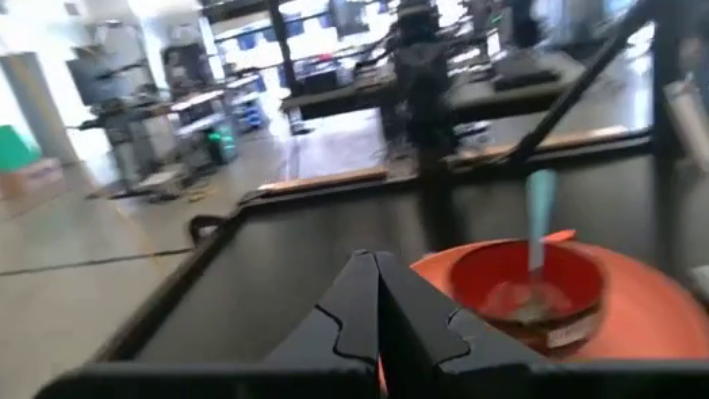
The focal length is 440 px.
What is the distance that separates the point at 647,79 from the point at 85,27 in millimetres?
5706

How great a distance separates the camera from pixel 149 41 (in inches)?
197.40

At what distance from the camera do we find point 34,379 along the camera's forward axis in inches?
77.87

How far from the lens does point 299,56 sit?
1.318 meters

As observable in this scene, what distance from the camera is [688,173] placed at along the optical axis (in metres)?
0.605

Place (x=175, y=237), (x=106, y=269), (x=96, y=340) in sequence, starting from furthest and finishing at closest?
(x=175, y=237) → (x=106, y=269) → (x=96, y=340)

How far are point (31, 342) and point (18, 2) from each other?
401.4cm

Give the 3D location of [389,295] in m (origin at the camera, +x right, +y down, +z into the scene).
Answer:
(0.006, 0.018, 0.082)

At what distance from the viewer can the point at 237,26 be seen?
16.617 ft

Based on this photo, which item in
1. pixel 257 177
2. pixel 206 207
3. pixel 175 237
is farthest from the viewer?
pixel 257 177

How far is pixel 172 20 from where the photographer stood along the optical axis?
16.340 ft

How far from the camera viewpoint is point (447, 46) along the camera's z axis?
1.852 ft

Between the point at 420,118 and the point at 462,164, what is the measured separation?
12.1cm

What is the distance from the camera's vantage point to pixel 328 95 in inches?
47.12

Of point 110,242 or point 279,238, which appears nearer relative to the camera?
point 279,238

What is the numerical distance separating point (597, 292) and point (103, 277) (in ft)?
10.646

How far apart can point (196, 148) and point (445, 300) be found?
5.179m

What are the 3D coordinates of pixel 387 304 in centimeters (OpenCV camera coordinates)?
(0.6, 2.0, 8.3)

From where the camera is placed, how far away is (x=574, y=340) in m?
0.304

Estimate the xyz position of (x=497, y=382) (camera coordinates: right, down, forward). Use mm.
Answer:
(14, 18, 43)

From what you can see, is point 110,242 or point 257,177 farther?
point 257,177

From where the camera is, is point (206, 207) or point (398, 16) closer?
point (398, 16)

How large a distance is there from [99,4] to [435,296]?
19.512 feet
